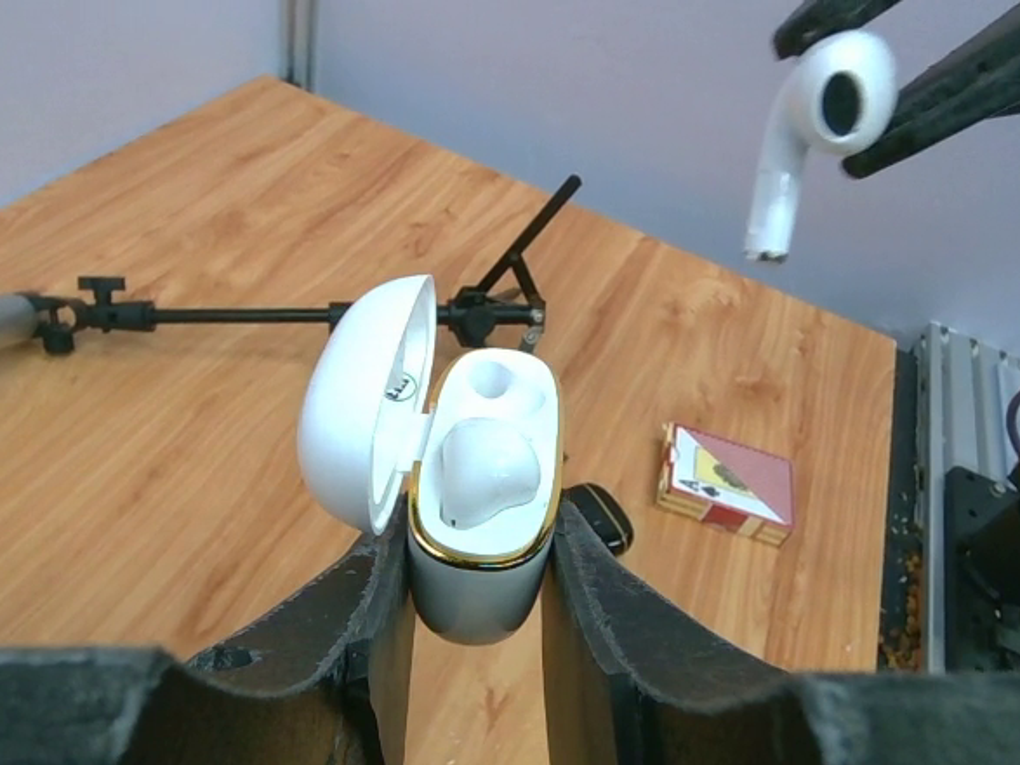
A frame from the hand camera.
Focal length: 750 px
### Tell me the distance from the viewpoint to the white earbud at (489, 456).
0.110 m.

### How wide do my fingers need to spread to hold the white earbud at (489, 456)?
0.015 m.

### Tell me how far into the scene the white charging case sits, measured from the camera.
0.101 m.

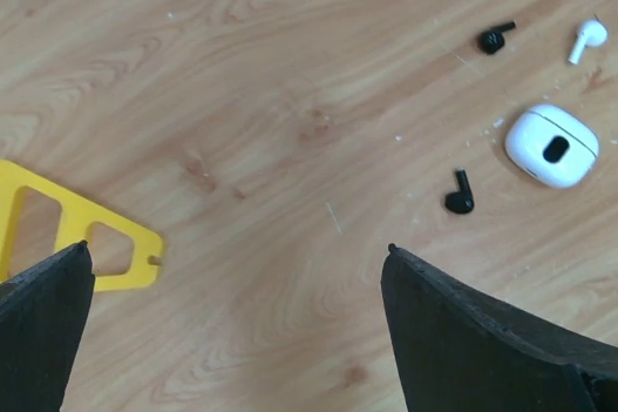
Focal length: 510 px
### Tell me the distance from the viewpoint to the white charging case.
0.323 m.

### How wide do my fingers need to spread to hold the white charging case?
0.053 m.

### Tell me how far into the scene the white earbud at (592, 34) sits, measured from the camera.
0.343 m.

